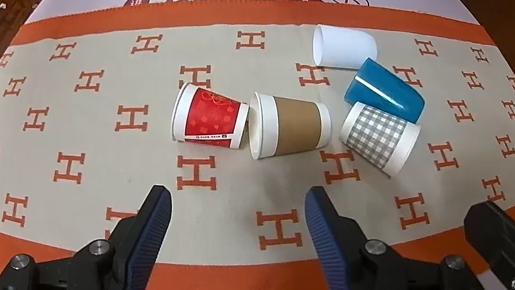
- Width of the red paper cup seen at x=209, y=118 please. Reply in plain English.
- The real width of the red paper cup seen at x=209, y=118 is roughly 8.2cm.
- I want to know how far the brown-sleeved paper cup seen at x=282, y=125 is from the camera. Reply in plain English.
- Looking through the camera, the brown-sleeved paper cup seen at x=282, y=125 is about 30.8cm away.
